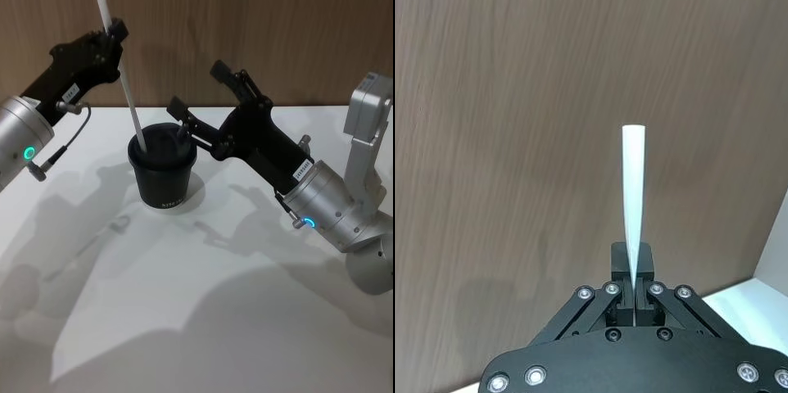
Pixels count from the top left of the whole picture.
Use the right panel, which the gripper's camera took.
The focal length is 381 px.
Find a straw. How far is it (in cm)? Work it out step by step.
Position in the image: (633, 197)
Endpoints: (634, 124), (634, 299)
Size in the image = 299 − 124 = 175 px
Physical size ≈ 7.3 cm
Depth = focal length × physical size / size in the image = 381 × 7.3 / 175 = 15.9 cm
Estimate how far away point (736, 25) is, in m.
0.429
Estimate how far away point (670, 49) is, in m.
0.376
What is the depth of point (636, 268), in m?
0.163
